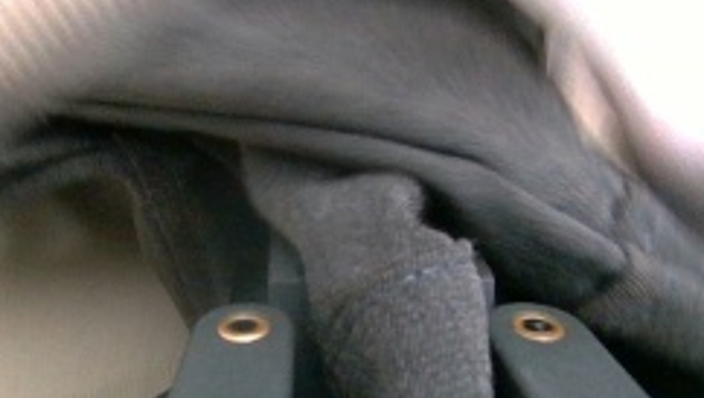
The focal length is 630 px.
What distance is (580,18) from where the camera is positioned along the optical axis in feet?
0.328

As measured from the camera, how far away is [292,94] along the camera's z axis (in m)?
0.088

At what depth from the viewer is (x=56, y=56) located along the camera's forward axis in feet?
0.290

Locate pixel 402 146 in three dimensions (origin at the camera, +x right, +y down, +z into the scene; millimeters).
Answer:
(7, -7, 89)

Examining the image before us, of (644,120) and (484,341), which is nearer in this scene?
(484,341)

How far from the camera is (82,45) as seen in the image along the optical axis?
8.9 cm

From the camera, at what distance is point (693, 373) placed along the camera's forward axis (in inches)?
3.83

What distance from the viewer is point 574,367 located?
7.2 centimetres

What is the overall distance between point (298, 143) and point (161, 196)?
0.026 metres

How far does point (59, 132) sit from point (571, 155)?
0.262 feet

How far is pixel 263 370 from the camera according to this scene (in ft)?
0.223

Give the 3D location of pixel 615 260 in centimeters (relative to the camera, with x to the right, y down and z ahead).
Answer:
(3.7, 0.9, 9.4)

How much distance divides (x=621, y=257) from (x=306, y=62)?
5.3 centimetres

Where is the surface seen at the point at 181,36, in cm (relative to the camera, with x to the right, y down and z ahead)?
(-2.5, -2.4, 9.1)

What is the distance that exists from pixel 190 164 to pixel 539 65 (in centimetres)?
5.8

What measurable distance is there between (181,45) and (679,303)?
3.20 inches

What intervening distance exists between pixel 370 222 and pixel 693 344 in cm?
5.2

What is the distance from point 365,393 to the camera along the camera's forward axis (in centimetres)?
7.3

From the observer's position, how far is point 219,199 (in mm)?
98
